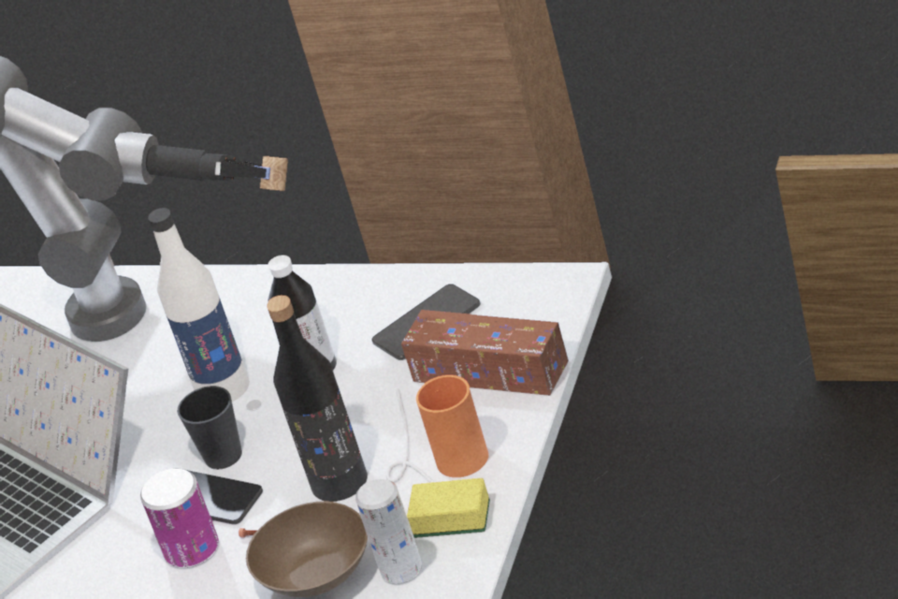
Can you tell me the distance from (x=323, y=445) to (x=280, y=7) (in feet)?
9.598

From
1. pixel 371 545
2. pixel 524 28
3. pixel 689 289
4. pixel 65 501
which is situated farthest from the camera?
pixel 689 289

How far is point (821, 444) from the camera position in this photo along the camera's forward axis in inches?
186.22

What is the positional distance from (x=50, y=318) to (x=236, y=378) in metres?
0.393

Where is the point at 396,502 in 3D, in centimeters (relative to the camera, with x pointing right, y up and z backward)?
(-6.4, -24.3, -331.4)

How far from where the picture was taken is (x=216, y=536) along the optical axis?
11.503ft

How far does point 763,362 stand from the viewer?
4929mm

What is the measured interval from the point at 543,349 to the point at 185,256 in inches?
19.15

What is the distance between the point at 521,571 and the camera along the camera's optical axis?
4.655 meters

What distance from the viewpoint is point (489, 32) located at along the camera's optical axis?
467.2 centimetres

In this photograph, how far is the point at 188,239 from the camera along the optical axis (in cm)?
563.3

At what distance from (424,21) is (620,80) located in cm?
110.0

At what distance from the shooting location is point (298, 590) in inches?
131.76

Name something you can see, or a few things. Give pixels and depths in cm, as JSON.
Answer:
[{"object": "cylinder", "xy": [275, 173], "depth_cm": 365.9}, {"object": "bottle", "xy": [314, 410], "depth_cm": 343.5}]

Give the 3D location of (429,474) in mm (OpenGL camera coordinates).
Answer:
(-25, -225, -3528)

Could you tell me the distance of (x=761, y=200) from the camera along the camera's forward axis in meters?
5.297

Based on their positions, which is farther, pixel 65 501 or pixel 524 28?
pixel 524 28

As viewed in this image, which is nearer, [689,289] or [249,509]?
[249,509]
